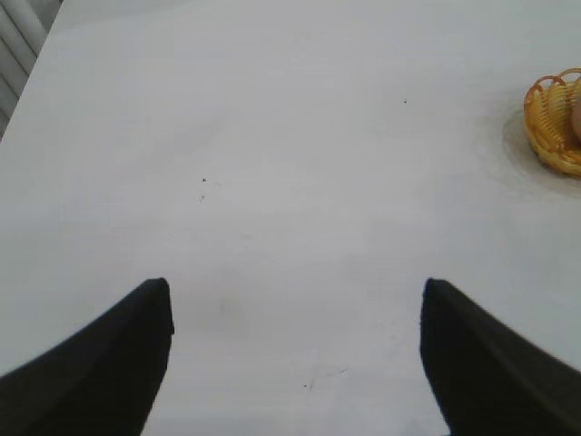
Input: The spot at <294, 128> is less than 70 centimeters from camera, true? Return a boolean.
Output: true
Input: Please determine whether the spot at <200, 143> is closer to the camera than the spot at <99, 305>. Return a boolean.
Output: false
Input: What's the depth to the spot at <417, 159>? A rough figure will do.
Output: Its depth is about 44 centimeters.
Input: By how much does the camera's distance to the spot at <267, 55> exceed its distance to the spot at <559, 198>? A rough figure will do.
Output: Just about 11 centimeters.
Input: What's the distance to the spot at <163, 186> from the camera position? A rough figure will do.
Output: Its depth is about 42 centimeters.
